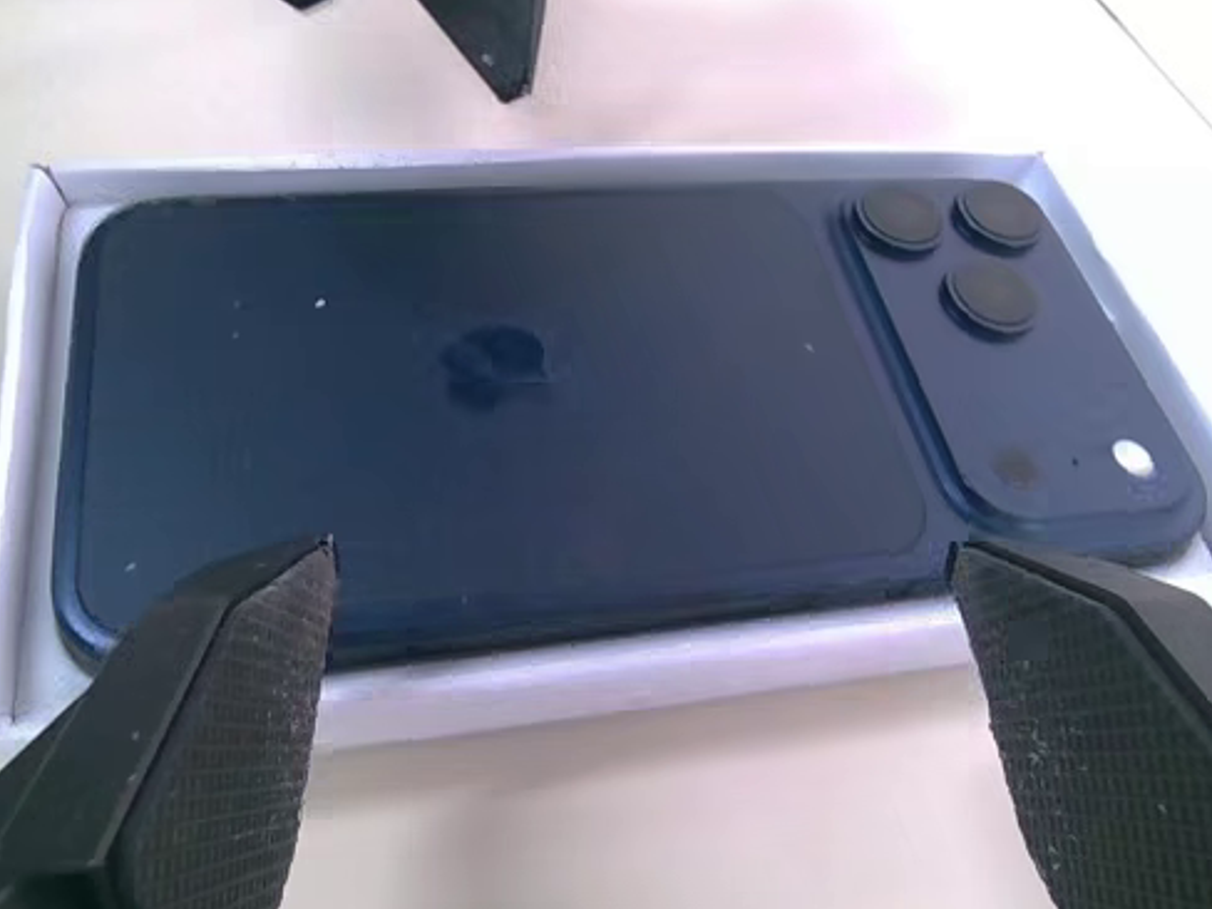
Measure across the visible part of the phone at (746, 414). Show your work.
True size ≈ 16.8 cm
Edge pixels: (65, 440), (1154, 399)
Size in pixels = √((1154 − 65)² + (440 − 399)²) = 1090 px
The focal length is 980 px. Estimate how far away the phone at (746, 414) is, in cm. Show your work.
Distance from the camera = focal length × true size ÷ size in pixels = 980 × 16.8 ÷ 1090 = 15.1 cm
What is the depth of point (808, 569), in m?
0.132
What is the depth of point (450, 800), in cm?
13.0
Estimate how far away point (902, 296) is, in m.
0.165
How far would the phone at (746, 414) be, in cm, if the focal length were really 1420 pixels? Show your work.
Distance from the camera = focal length × true size ÷ size in pixels = 1420 × 16.8 ÷ 1090 = 21.9 cm
